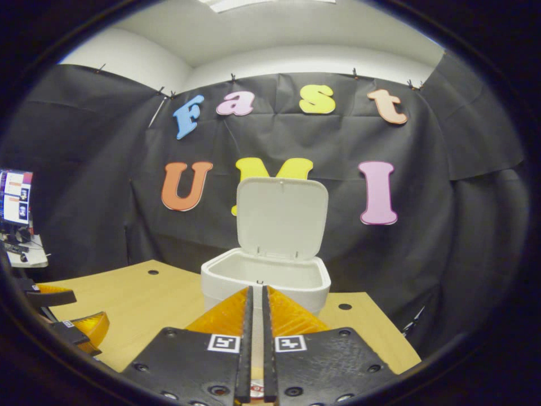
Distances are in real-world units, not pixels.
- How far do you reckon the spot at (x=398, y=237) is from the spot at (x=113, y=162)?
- 158.6 cm
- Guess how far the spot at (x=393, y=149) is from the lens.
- 65.5 cm
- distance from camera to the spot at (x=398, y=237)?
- 62.6 cm
